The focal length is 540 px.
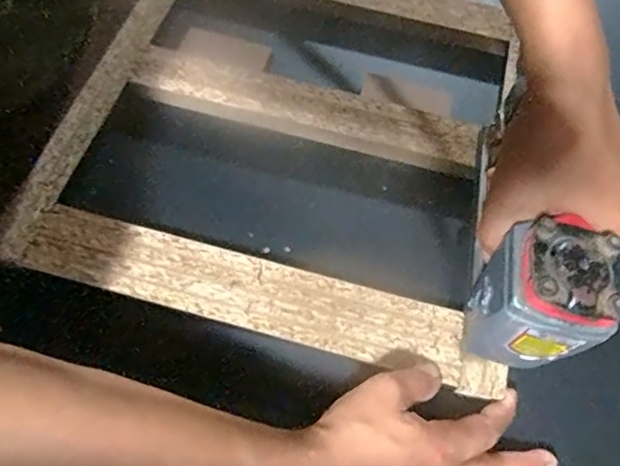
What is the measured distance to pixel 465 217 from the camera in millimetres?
420

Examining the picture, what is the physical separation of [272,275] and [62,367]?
0.147 metres

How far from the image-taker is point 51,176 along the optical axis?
42.2 cm

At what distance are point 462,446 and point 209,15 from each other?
425 millimetres

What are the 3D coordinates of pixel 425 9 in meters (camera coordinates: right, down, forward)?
(0.112, -0.216, 0.497)

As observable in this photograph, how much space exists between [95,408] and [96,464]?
2.4 centimetres

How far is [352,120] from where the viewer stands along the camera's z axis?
443 mm

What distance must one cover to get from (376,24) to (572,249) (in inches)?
13.54

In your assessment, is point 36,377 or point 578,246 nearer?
point 578,246

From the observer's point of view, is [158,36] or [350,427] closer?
[350,427]

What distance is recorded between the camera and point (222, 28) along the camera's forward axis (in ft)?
1.643

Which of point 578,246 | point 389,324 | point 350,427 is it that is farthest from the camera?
point 389,324

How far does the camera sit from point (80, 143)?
436 millimetres

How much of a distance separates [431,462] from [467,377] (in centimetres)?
7.1

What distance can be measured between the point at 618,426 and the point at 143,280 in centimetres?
34.3

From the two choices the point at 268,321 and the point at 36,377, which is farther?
the point at 268,321

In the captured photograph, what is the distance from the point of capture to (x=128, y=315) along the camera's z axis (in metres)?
0.460

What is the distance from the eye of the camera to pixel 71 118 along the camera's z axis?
444 millimetres

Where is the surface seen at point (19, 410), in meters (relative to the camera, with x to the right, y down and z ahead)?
(-0.129, 0.079, 0.254)

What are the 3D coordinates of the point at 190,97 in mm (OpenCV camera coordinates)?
(-101, -115, 455)

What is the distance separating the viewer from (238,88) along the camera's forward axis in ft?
1.498

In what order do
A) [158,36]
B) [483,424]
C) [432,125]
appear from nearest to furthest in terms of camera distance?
[483,424] < [432,125] < [158,36]

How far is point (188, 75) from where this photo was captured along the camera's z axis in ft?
1.512
